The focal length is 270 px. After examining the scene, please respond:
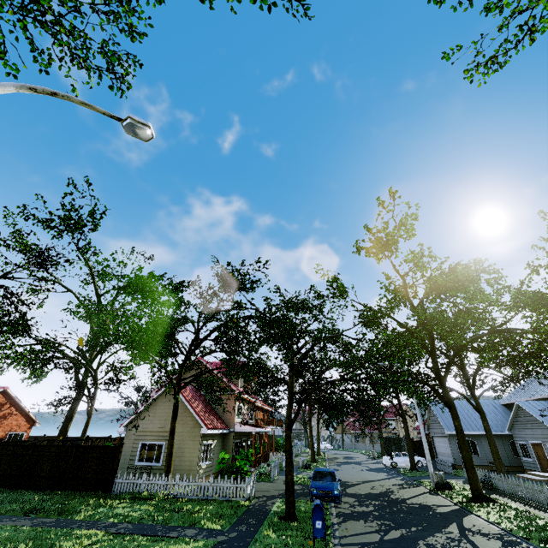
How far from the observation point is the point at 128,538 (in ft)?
32.0

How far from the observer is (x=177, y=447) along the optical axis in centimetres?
1955

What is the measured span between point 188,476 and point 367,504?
11.5m

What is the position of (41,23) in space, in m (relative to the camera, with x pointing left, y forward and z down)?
(10.50, 12.38, -11.31)

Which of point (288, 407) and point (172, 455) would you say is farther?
point (172, 455)

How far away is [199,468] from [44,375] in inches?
788

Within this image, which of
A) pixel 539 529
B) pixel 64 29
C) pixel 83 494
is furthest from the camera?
pixel 83 494

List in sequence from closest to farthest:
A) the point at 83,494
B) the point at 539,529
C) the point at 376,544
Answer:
the point at 376,544 → the point at 539,529 → the point at 83,494

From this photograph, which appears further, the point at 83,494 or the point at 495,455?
the point at 495,455

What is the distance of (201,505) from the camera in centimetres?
1341

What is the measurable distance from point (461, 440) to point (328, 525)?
431 inches

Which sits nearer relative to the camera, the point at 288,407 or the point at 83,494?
the point at 288,407

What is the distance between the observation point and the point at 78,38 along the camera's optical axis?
14359 millimetres

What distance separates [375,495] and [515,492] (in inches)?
354

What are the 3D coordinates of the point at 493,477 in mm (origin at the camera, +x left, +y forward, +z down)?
(-15067, 18797, 13951)

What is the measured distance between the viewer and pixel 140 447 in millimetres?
19984

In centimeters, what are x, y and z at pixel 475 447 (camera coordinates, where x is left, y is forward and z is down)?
(-2087, 2836, 1795)

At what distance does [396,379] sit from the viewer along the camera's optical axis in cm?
1739

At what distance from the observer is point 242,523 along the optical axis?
37.8ft

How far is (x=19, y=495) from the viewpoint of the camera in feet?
49.1

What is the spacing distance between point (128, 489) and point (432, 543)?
16631 millimetres

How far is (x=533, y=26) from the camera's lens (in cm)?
890

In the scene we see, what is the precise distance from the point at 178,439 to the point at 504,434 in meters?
32.4
